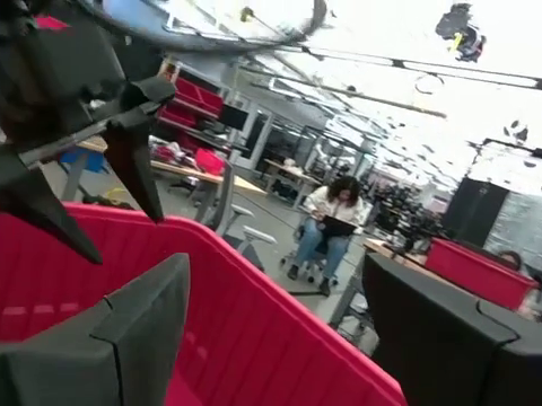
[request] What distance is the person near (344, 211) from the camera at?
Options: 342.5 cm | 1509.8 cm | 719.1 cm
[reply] 342.5 cm
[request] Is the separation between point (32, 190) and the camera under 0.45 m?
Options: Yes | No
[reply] Yes
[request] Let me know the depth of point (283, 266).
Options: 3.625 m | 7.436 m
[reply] 3.625 m
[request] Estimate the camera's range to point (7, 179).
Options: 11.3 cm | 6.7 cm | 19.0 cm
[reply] 19.0 cm
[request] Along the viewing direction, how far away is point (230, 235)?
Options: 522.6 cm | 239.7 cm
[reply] 239.7 cm
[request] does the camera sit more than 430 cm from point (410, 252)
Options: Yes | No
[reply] No
